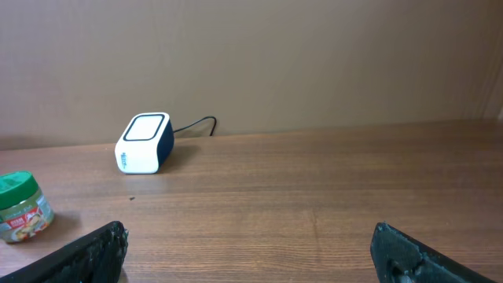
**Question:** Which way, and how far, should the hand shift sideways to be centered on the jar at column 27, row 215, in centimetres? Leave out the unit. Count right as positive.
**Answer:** -31.5

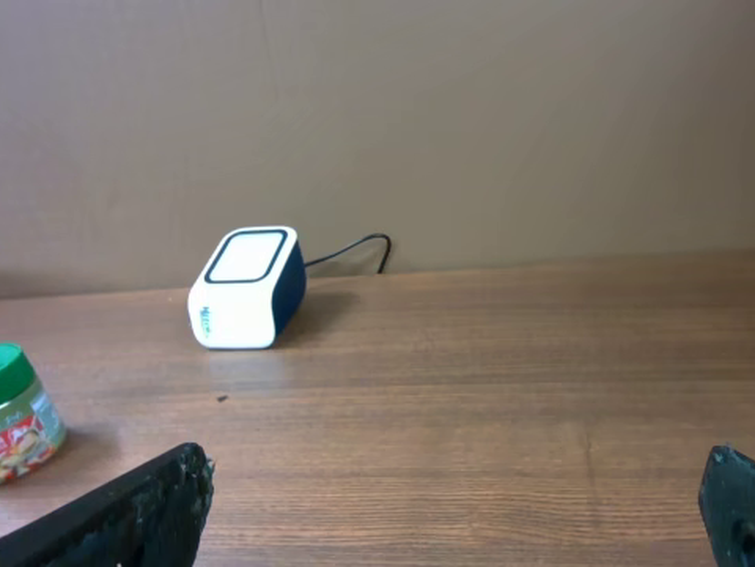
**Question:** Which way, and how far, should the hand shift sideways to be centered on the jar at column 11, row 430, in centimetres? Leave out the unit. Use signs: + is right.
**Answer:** -31.5

